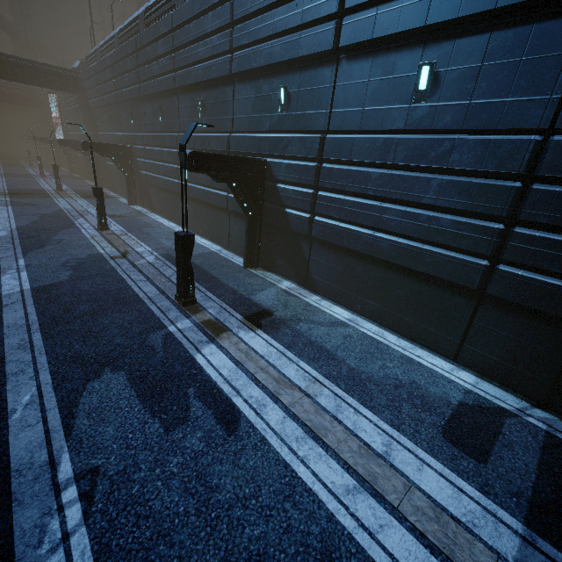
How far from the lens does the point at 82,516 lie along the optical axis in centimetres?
394

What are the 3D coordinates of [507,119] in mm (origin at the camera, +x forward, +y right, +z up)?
(6367, 5143, 3651)

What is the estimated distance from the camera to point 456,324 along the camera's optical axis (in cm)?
798

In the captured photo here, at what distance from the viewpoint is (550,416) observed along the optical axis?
6.61 m

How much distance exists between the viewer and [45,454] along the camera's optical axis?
466cm

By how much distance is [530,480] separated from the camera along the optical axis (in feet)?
16.7

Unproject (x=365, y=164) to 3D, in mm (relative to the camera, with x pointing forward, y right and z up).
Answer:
(9062, 2733, 3752)

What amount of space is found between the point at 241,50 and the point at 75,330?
12.9 meters

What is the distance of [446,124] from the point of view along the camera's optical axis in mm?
7242

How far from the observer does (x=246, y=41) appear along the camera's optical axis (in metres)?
11.6

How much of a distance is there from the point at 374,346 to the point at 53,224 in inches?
777

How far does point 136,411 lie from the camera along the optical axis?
5.60 meters

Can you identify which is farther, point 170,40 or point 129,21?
point 129,21

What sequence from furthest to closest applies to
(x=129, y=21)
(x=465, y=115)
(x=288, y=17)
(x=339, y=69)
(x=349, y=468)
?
(x=129, y=21) → (x=288, y=17) → (x=339, y=69) → (x=465, y=115) → (x=349, y=468)

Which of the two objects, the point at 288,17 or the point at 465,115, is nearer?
the point at 465,115

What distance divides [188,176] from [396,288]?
1442 centimetres

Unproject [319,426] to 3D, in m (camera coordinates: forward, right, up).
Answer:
(5.69, 0.77, -2.94)

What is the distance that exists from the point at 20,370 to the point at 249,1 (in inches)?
576

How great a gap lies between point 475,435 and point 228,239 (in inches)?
530

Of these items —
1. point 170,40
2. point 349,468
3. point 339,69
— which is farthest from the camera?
point 170,40

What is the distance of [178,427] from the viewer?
5.38m

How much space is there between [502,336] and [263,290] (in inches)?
306

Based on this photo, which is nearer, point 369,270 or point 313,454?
point 313,454
